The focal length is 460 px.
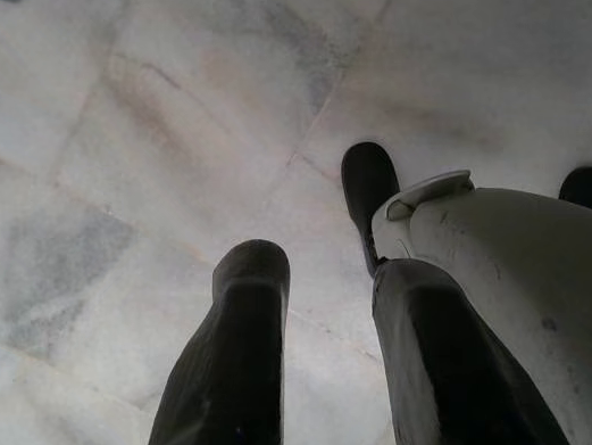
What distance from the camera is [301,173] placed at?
2.046 feet

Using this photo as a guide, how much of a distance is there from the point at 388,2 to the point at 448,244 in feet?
1.586

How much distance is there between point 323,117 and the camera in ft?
1.999

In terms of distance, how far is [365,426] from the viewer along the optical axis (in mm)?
679

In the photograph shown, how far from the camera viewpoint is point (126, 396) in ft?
2.284

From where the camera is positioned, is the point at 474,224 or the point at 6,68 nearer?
the point at 474,224

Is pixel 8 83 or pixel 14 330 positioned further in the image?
pixel 14 330

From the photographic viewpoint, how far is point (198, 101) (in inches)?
24.28

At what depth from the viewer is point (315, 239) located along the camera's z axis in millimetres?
638

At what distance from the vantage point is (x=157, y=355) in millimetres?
682

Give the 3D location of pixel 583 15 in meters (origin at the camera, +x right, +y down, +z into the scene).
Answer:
(0.356, -0.256, 0.570)

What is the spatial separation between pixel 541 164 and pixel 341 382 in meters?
0.404

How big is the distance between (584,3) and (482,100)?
164mm

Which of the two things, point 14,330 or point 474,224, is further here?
point 14,330

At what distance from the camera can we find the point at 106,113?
627mm

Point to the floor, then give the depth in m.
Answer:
[93, 174], 0.642 m

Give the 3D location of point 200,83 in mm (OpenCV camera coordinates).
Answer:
(-128, -185, 612)

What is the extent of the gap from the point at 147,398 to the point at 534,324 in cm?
68.1
